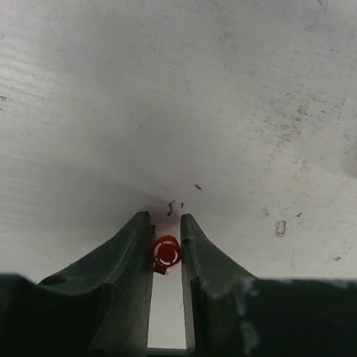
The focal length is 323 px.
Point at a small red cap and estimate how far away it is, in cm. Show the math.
Pixel: (166, 253)
Opposite edges: (166, 235), (166, 270)
Size in pixels = 270 - 235 = 35 px
Real size: about 1.5 cm
Distance = focal length * real size / size in pixels = 323 * 1.5 / 35 = 13.8 cm
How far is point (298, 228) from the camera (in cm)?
17.3
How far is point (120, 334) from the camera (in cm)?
6.6
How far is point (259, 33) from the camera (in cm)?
11.6
